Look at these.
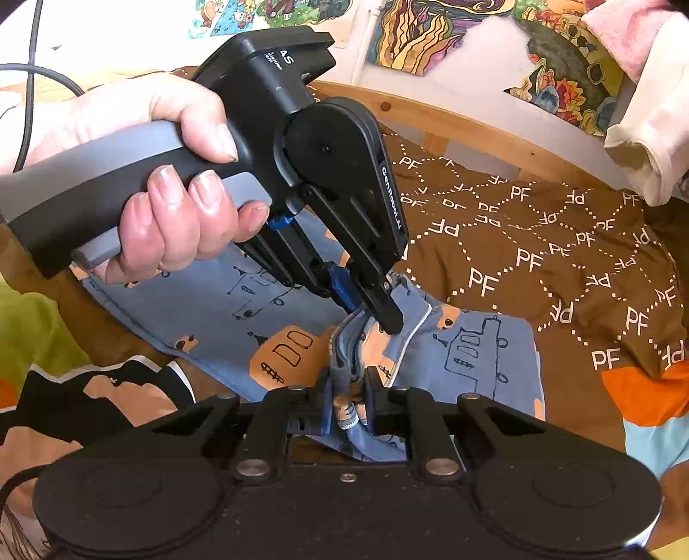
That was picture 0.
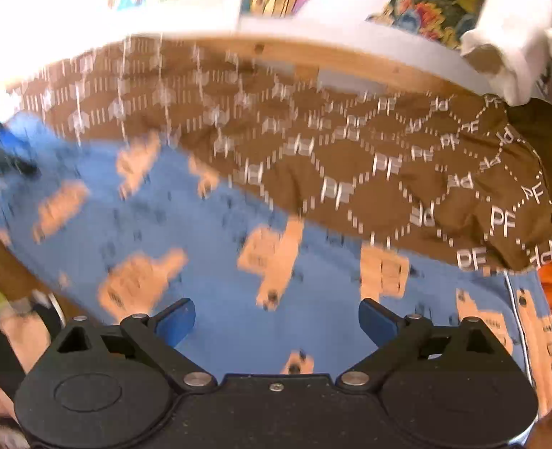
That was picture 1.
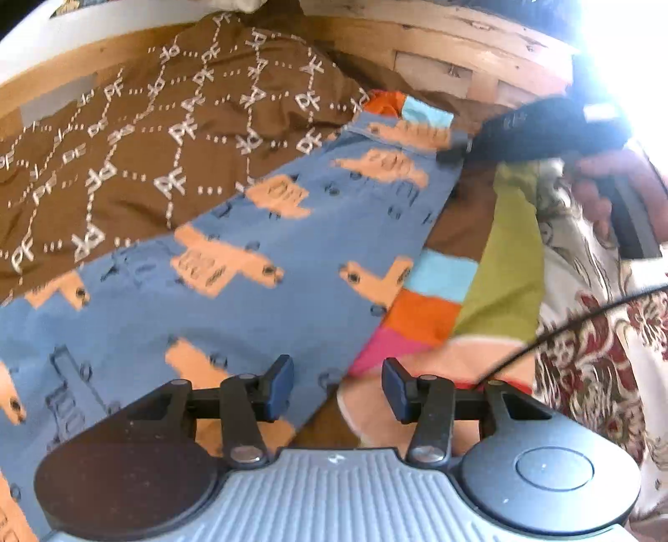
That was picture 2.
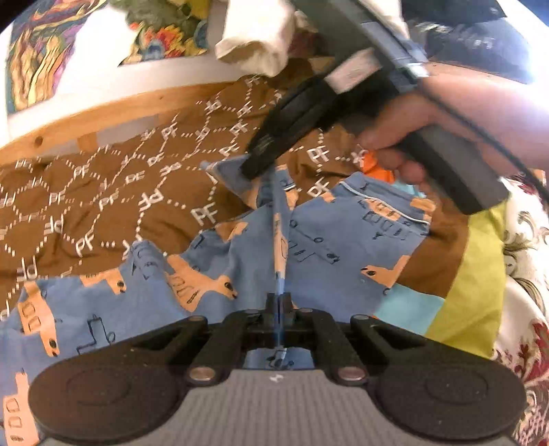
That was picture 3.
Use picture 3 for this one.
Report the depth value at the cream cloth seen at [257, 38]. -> 11.6 inches
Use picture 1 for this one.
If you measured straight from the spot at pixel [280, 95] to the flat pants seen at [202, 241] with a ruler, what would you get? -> 13.6 inches
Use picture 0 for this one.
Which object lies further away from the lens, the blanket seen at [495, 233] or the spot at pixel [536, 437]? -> the blanket seen at [495, 233]
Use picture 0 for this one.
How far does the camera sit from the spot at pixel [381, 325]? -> 7.8 inches
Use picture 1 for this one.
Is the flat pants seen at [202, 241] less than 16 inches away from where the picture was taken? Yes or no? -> yes
